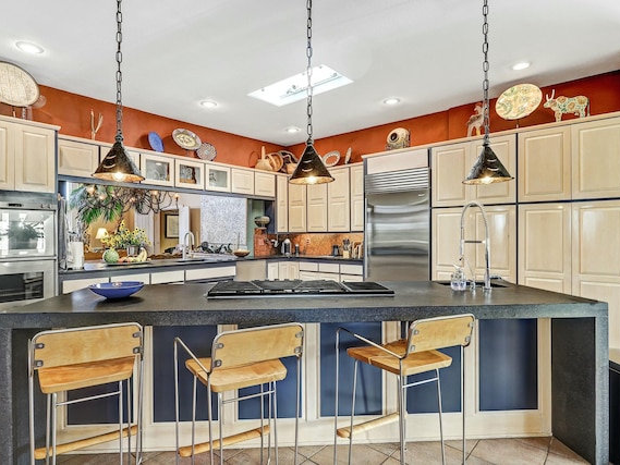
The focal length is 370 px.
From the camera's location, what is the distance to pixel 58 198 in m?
3.65

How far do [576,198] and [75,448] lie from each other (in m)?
4.41

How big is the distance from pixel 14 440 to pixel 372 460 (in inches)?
73.9

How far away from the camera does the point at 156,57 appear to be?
332 cm

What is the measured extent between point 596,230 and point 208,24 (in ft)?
12.6

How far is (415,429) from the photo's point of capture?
235 centimetres

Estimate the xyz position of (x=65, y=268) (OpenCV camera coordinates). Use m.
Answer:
(-2.54, 0.37, 3.74)

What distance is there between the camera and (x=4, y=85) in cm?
330

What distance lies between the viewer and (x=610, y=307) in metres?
3.46

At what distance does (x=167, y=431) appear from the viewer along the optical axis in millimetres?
2164

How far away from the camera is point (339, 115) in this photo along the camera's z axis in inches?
200

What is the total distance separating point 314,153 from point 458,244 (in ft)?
8.26

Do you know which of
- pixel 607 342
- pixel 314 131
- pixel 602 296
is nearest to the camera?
pixel 607 342

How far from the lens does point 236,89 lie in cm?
408

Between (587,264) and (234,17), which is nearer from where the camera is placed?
(234,17)

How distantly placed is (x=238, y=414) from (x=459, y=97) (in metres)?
4.13

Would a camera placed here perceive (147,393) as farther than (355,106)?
No

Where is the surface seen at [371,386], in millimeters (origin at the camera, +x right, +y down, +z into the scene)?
(377, 957, 2316)

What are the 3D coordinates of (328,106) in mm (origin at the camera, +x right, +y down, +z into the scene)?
(228, -1591, 4662)

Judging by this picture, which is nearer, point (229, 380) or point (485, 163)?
point (229, 380)

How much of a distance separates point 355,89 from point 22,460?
4110mm

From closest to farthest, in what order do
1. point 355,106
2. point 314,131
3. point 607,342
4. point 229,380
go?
point 229,380
point 607,342
point 355,106
point 314,131

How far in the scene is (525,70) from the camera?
3725 mm
